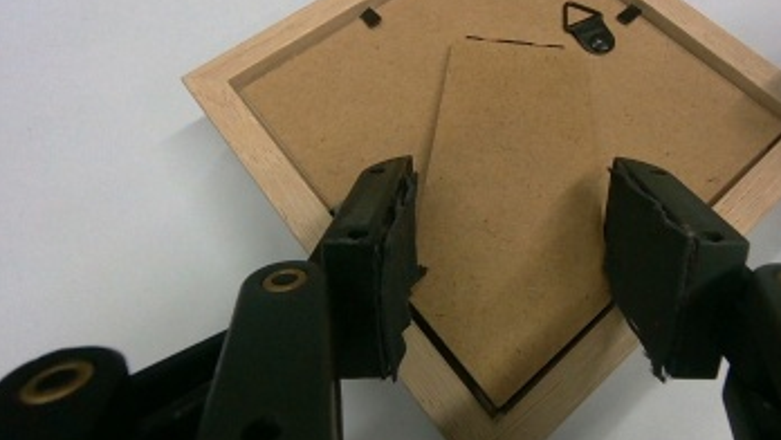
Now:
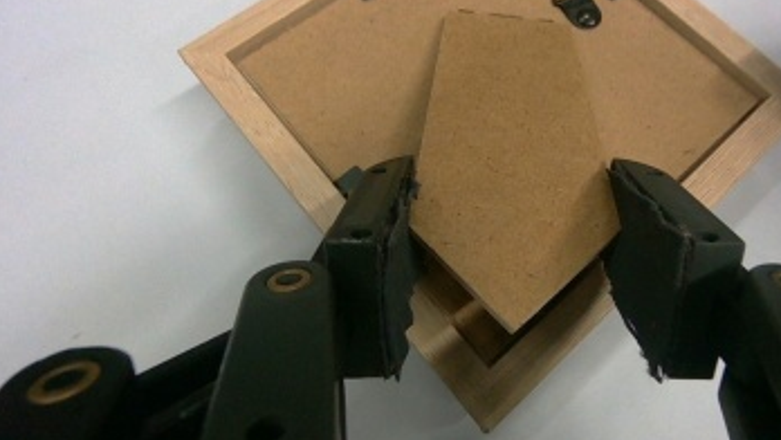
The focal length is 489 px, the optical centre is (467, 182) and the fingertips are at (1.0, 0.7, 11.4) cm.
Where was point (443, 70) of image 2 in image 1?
[449, 95]
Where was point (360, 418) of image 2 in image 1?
out of view
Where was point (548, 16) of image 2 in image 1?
[559, 42]
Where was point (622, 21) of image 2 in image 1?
[637, 46]
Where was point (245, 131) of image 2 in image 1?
[242, 157]
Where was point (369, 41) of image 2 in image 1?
[374, 68]
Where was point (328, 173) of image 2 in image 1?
[325, 201]
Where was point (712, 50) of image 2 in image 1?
[734, 74]
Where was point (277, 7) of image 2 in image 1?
[282, 35]
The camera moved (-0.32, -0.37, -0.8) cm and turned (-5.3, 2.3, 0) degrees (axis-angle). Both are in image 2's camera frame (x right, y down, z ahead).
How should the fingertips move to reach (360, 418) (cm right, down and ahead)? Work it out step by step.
Same point in image 1: out of view, so can't triangulate
Estimated depth ≈ 12.6 cm
Right of the camera = (x - centre x) × depth / focal length = (360 - 467) × 12.6 / 489 = -2.8 cm
Down from the camera = (y - centre y) × depth / focal length = (418 - 182) × 12.6 / 489 = 6.1 cm
Offset = (right, down, depth) - fingertips = (-2.8, 6.1, 12.6) - (1.0, 0.7, 11.4) = (-3.8, 5.4, 1.2) cm
Is that point where the fingertips would close? no
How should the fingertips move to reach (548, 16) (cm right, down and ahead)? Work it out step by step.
Same point in image 1: (559, 42)
Lens distortion: small
Without the rotation = (559, 42) rotated by (5.3, -2.3, 0) degrees = (541, -7)
Shift in y = -7 - 16 = -23 px
Pixels from centre = -7 - 182 = -189 px
Depth = (focal length × move down - pixels from centre × move ahead) / shift = (489 × (-0.37) - (-189) × (-0.8)) / (-23) = (-180.93 - 151.2) / (-23) = -332.13 / (-23) = 14.4 cm
Right of the camera = (x - centre x) × depth / focal length = (548 - 467) × 14.4 / 489 = 2.4 cm
Down from the camera = (y - centre y) × depth / focal length = (16 - 182) × 14.4 / 489 = -4.9 cm
Offset = (right, down, depth) - fingertips = (2.4, -4.9, 14.4) - (1.0, 0.7, 11.4) = (1.4, -5.6, 3.0) cm
Is that point where the fingertips would close? no
